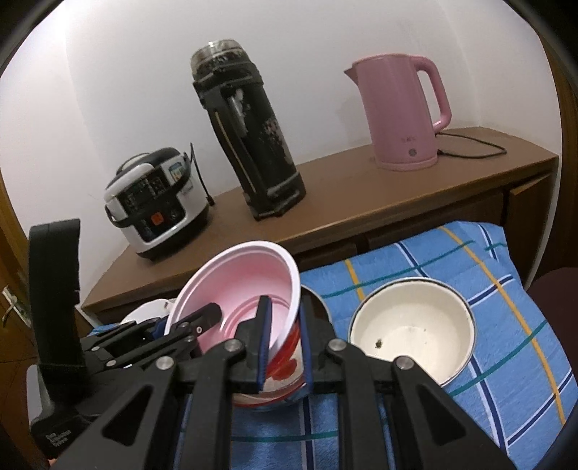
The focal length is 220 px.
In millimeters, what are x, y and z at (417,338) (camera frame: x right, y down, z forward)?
(131, 88, 172)

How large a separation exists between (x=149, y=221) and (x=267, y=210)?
232 millimetres

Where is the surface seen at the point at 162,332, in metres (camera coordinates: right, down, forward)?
(-0.096, 0.068, 0.150)

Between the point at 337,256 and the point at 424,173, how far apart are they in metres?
0.230

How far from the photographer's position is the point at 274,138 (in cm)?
33.9

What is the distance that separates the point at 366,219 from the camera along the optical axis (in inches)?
11.55

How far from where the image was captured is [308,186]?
0.454 m

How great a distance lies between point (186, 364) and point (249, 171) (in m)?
0.309

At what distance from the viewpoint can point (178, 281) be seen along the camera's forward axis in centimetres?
35.1

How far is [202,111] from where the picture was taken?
543mm

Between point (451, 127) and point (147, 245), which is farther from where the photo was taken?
point (451, 127)

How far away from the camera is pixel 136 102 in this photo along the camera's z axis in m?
0.495

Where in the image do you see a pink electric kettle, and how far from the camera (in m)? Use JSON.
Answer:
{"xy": [401, 115], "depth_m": 0.308}

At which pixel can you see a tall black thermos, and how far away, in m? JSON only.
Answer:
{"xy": [245, 144], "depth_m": 0.315}

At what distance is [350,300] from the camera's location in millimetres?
239

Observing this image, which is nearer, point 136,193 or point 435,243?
point 435,243

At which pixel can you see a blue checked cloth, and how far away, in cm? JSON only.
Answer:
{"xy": [451, 260], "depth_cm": 21.8}

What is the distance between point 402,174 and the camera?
35.3 cm

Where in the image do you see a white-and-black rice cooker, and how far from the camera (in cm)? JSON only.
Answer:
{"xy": [159, 210], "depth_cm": 37.5}

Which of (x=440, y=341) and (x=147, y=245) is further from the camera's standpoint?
(x=147, y=245)

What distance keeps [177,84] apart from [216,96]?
417 millimetres

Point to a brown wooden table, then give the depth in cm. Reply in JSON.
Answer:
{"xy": [361, 195], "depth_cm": 33.9}
